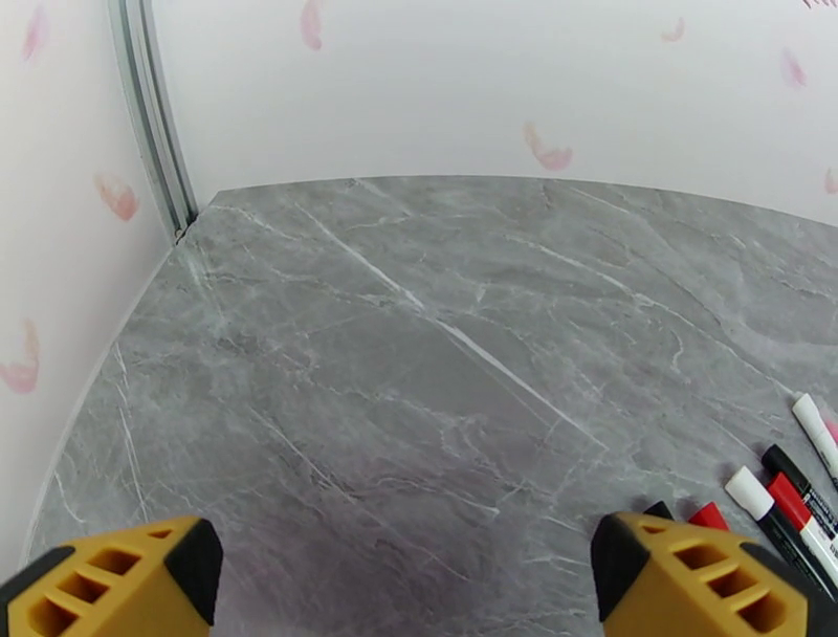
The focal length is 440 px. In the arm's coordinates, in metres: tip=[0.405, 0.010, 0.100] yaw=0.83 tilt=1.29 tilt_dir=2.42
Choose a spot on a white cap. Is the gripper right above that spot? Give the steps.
White cap: pixel (746, 489)
Where the gripper would land: (423, 611)
Error right in the image: about 0.170 m
Error up in the image: about 0.028 m
Image right, in the arm's axes = (cos(yaw), sin(yaw)) = (cos(0.83), sin(0.83)) = (0.675, 0.738)
Image up, in the arm's axes = (-sin(yaw), cos(yaw)) = (-0.738, 0.675)
Move = error right * image right + error up * image up = 0.170 * (0.675, 0.738) + 0.028 * (-0.738, 0.675) = (0.094, 0.144) m
New position = tip + move = (0.405, 0.010) + (0.094, 0.144) = (0.499, 0.154) m
Distance to move = sqrt(0.094^2 + 0.144^2) = 0.172 m
Lined up (within 0.02 m)? 0.172 >= 0.02, so no
